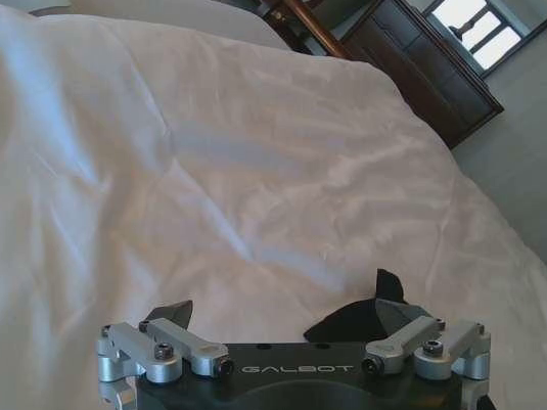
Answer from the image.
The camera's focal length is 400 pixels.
Q: What's the range from the camera to the point at x=243, y=124?
(A) 1019 millimetres (B) 679 millimetres (C) 453 millimetres
A: (C) 453 millimetres
Q: What's the depth to the point at x=368, y=110?
(A) 1041 millimetres (B) 629 millimetres
A: (A) 1041 millimetres
Q: Which is further off, the point at x=35, y=284 or the point at x=413, y=239?
(A) the point at x=413, y=239 (B) the point at x=35, y=284
A: (A) the point at x=413, y=239
Q: What is the distance between the camera and the point at x=385, y=129?
(A) 676 millimetres (B) 2445 millimetres (C) 1038 millimetres (D) 1593 millimetres
A: (C) 1038 millimetres
